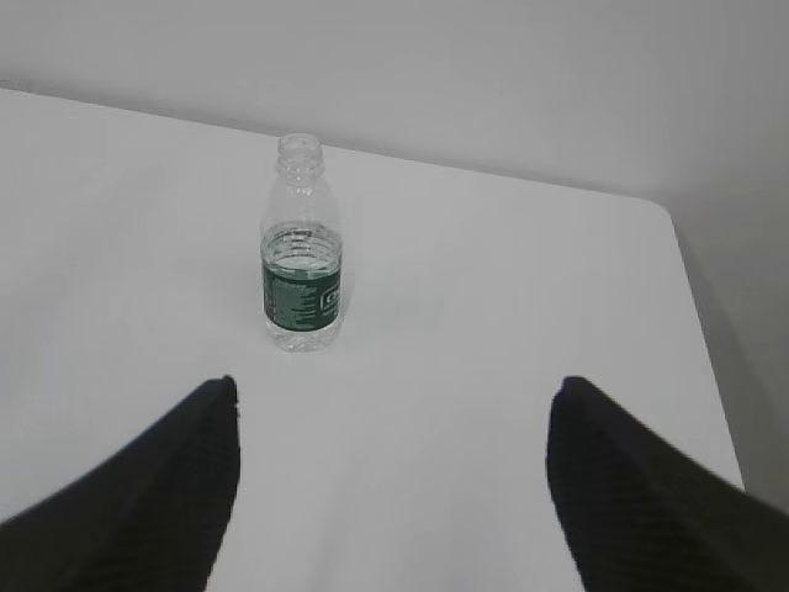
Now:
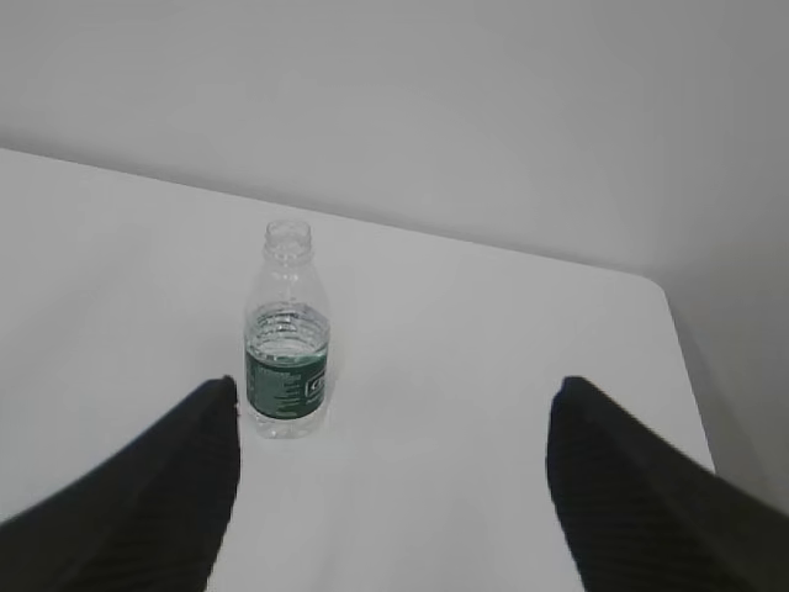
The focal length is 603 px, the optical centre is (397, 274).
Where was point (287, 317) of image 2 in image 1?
[301, 235]
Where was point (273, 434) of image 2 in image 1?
[290, 347]
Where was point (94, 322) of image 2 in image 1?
[114, 248]
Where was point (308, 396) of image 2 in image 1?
[324, 309]
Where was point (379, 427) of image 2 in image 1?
[391, 341]
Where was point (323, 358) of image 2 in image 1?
[337, 273]
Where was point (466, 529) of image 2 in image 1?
[475, 429]
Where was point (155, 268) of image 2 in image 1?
[170, 198]
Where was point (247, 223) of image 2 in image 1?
[256, 155]
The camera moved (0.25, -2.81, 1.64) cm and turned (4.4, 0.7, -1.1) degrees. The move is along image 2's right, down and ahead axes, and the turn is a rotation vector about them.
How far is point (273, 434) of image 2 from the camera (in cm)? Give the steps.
Match in image 1: (290, 347)
Lens distortion: small
Without the rotation = (290, 347) rotated by (-4.4, -0.7, 1.1) degrees = (279, 393)
Disparity in y = 393 − 434 = -41 px
Pixels from centre = 393 − 274 = 119 px
Depth = (focal length × move down − pixels from centre × move ahead) / disparity = (603 × (-2.81) − 119 × 1.64) / (-41) = (-1694.43 − 195.16) / (-41) = -1889.59 / (-41) = 46.1 cm
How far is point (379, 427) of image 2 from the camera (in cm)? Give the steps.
Match in image 1: (391, 341)
Lens distortion: small
Without the rotation = (391, 341) rotated by (-4.4, -0.7, 1.1) degrees = (382, 388)
Disparity in y = 388 − 427 = -39 px
Pixels from centre = 388 − 274 = 114 px
Depth = (focal length × move down − pixels from centre × move ahead) / disparity = (603 × (-2.81) − 114 × 1.64) / (-39) = (-1694.43 − 186.96) / (-39) = -1881.39 / (-39) = 48.2 cm
